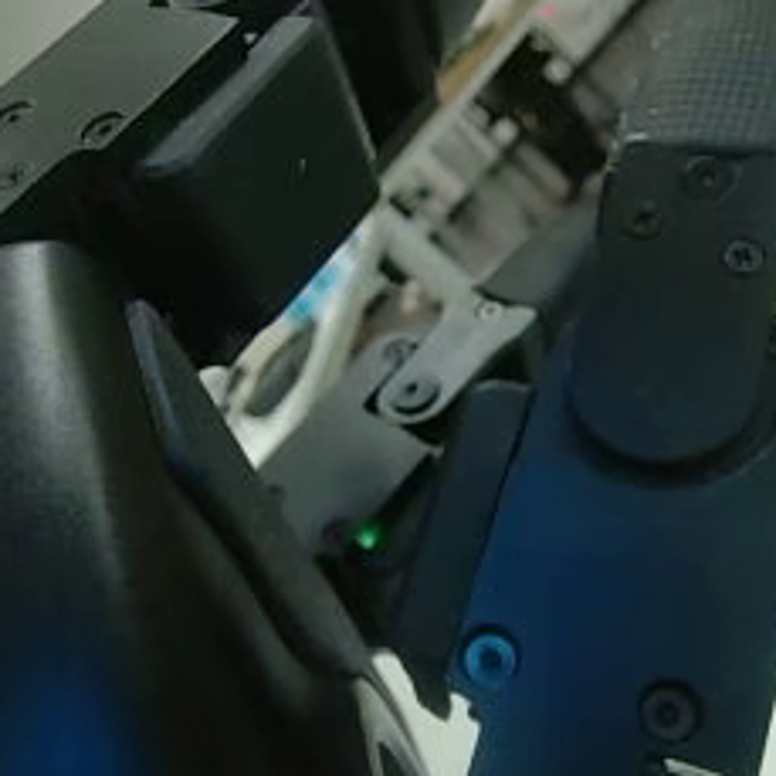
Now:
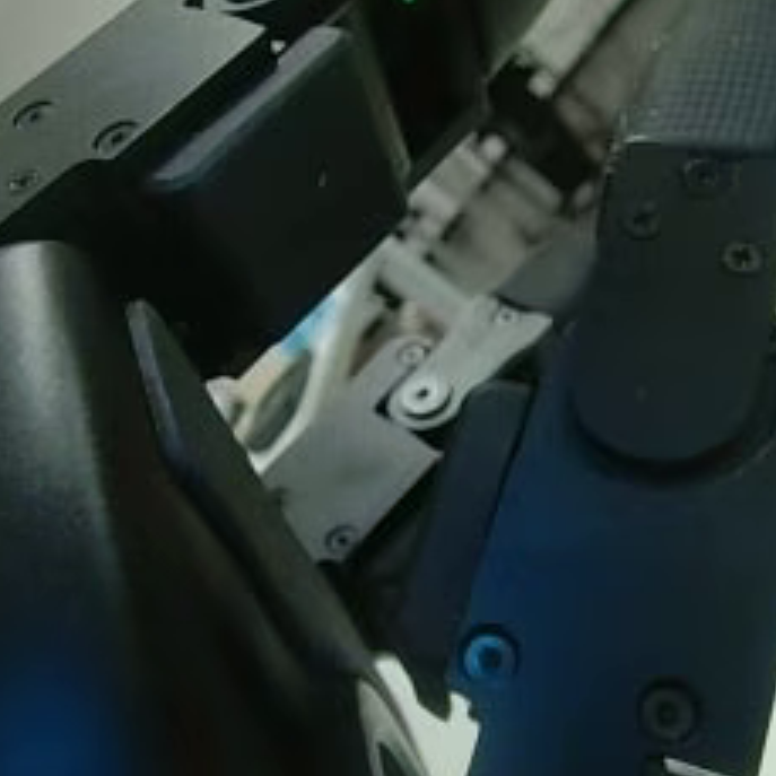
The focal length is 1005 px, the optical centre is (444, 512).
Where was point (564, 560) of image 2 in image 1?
moved
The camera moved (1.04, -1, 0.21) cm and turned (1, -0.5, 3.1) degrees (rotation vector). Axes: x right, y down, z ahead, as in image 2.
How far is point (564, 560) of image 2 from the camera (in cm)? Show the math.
Match in image 1: it moved, so can't triangulate
Depth by eye ≈ 7.9 cm
